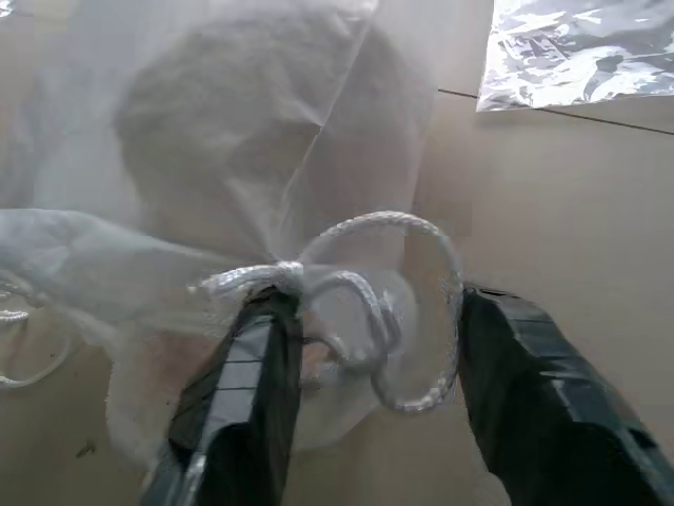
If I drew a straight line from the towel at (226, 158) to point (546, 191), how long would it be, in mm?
119 millimeters or so.
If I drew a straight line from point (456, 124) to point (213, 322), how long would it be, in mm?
137 millimeters or so.
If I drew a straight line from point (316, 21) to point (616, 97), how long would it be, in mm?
129 millimeters or so.
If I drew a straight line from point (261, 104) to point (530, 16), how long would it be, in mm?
160 millimeters or so.
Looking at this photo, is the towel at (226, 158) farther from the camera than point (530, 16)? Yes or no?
no
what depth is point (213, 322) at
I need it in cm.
10.1 centimeters, roughly.
